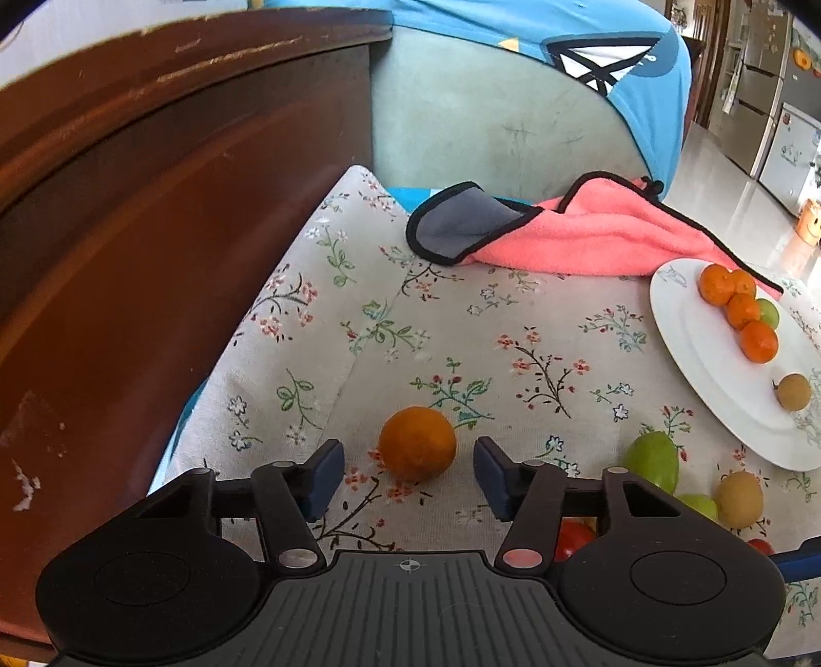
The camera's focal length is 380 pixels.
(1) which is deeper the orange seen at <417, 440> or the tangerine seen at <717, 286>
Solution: tangerine
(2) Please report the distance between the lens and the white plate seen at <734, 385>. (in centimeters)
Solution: 18.6
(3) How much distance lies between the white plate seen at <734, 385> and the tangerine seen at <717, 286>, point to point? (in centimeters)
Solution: 8.7
